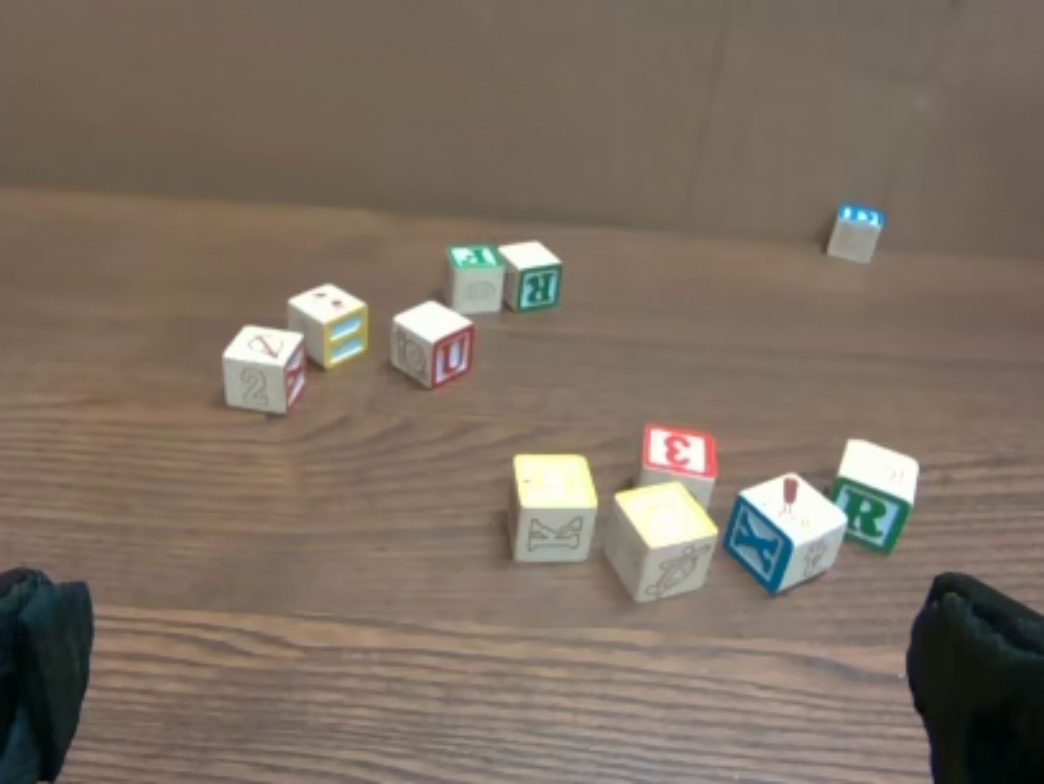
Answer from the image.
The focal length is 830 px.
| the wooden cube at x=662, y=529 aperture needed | 4.4 centimeters. |
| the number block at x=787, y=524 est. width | 4.3 centimeters. |
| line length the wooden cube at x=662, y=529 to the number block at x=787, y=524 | 5.0 centimeters. |
